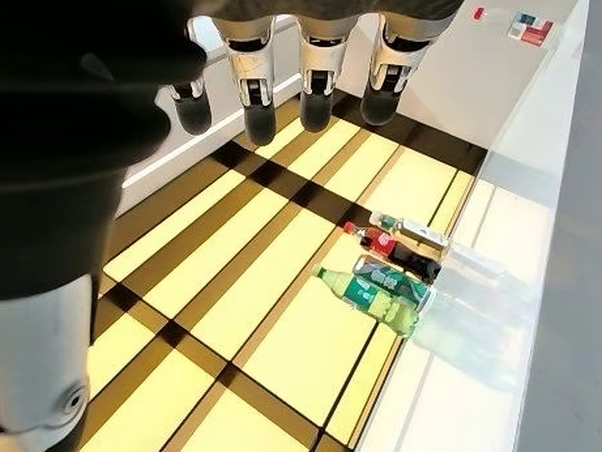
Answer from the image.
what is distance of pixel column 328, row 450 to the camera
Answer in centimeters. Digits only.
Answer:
66
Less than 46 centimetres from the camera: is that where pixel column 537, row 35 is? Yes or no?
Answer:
no
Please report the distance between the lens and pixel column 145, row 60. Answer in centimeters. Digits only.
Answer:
6
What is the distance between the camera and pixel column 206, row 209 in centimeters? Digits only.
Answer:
102
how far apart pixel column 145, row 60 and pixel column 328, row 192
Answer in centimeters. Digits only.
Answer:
106
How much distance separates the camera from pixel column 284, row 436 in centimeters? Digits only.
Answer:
67
